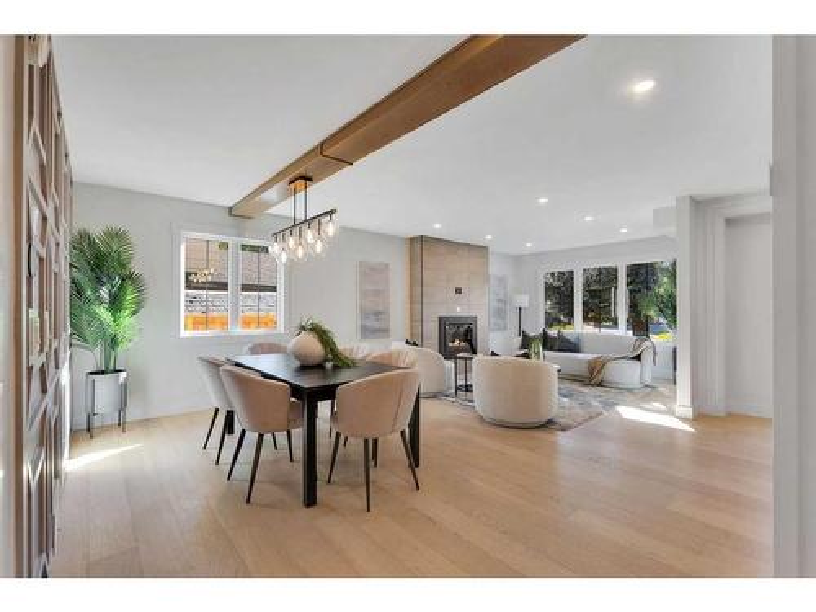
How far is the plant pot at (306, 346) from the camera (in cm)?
282.0
